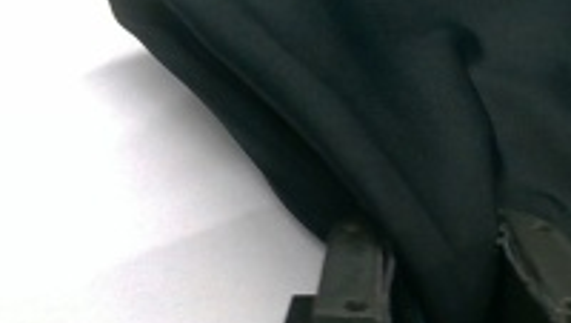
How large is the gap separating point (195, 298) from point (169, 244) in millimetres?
12

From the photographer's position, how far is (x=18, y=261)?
11.4cm

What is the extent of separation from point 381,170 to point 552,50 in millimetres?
81

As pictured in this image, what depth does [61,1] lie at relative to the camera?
14.2cm

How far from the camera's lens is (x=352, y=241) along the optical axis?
0.092m

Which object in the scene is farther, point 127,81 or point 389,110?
point 127,81

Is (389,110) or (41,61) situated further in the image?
(41,61)

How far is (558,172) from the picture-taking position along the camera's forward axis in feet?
0.438

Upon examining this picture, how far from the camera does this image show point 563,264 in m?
0.080

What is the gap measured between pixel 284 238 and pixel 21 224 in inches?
1.89

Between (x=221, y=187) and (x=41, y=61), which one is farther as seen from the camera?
(x=41, y=61)

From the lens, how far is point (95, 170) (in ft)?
0.407

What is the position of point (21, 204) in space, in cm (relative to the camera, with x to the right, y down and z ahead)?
(-4.7, 0.8, 11.9)

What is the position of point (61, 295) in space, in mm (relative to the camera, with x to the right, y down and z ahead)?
(-38, 23, 112)

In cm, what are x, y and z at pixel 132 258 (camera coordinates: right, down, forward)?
(-2.7, 1.8, 11.6)

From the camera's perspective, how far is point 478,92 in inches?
5.40

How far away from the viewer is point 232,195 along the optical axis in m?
0.109

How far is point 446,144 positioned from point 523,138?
0.036 meters

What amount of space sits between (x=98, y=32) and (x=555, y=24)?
0.108 m

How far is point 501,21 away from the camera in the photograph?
14.7cm

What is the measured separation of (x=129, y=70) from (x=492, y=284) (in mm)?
86
